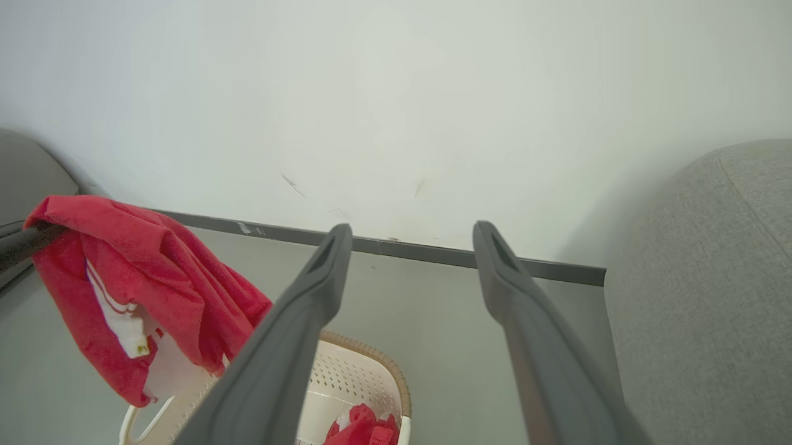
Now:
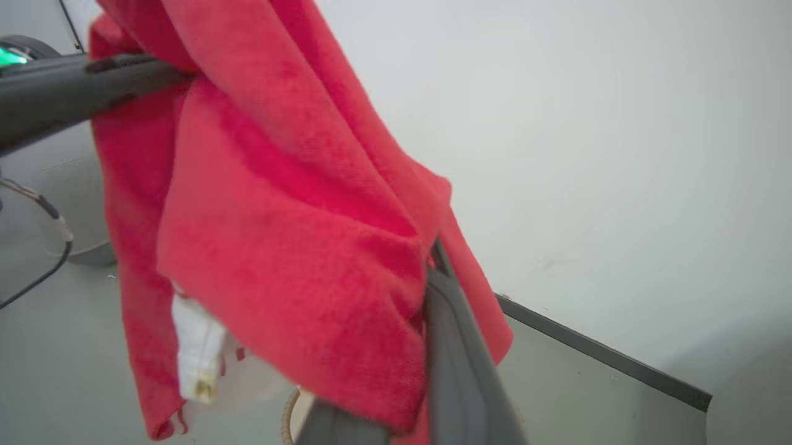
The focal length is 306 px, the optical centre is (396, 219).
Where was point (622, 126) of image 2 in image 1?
out of view
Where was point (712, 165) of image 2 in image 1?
out of view
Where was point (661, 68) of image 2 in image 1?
out of view
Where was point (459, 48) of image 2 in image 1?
out of view
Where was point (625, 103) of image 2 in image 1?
out of view
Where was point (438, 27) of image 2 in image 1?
out of view
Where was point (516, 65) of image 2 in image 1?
out of view
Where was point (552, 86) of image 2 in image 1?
out of view
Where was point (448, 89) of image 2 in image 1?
out of view
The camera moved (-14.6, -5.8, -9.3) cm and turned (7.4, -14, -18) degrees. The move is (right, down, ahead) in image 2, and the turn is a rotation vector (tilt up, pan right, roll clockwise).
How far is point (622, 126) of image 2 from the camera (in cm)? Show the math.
Same point in image 1: out of view, so can't triangulate
Depth ≈ 40.7 cm
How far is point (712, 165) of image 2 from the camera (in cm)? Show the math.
Same point in image 1: out of view, so can't triangulate
Depth ≈ 36.0 cm
